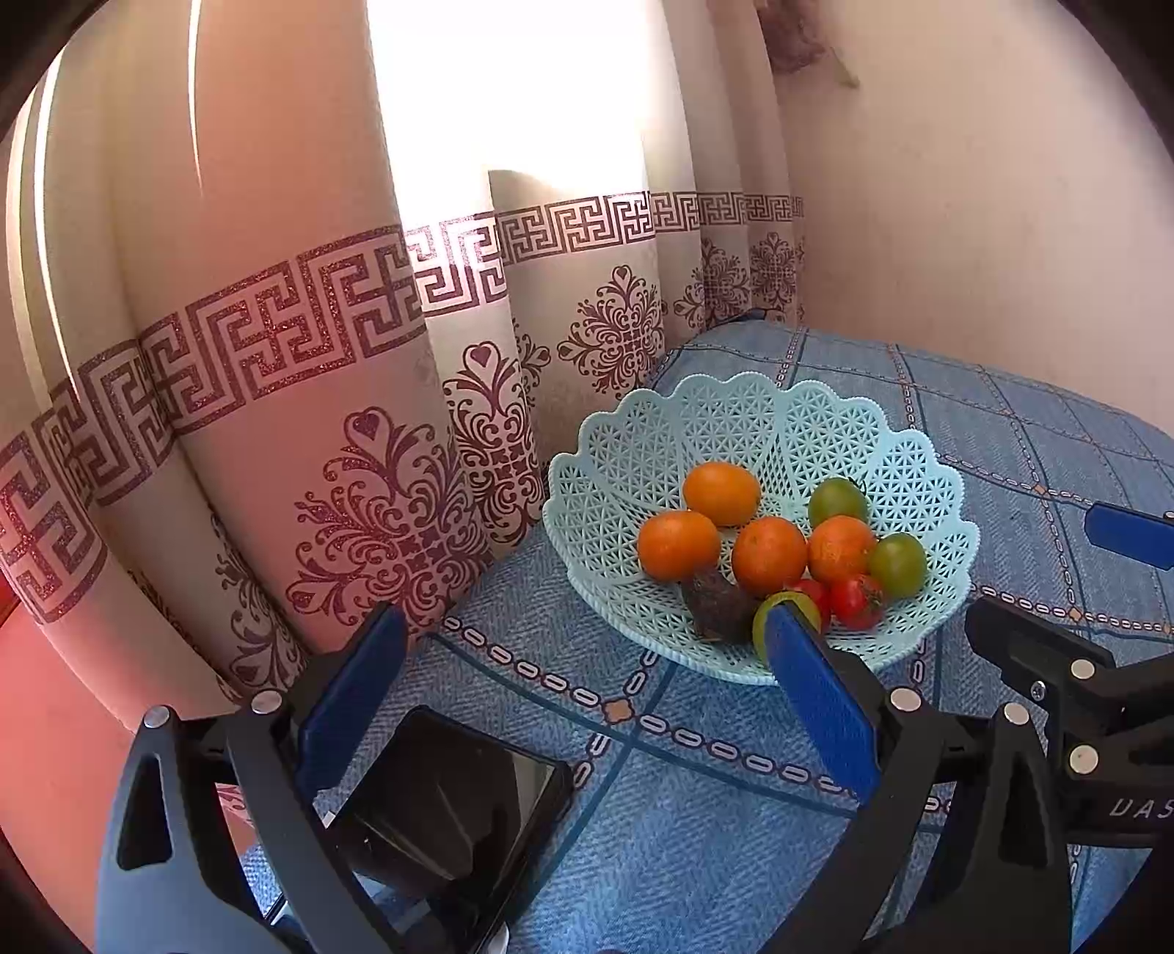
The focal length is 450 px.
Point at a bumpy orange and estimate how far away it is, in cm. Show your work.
Position in the image: (679, 544)
Endpoints: (637, 546), (720, 546)
Size in pixels = 720 - 637 = 83 px
Actual size: about 4.1 cm
Distance from the camera = focal length * actual size / size in pixels = 450 * 4.1 / 83 = 22.2 cm
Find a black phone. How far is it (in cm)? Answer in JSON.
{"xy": [442, 829], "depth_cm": 12.9}
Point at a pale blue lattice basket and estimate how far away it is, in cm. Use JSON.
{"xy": [800, 435], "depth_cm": 27.0}
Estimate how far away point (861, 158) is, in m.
0.71
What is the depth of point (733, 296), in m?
0.60
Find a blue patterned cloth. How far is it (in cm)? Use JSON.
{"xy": [706, 813], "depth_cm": 12.9}
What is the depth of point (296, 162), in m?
0.11
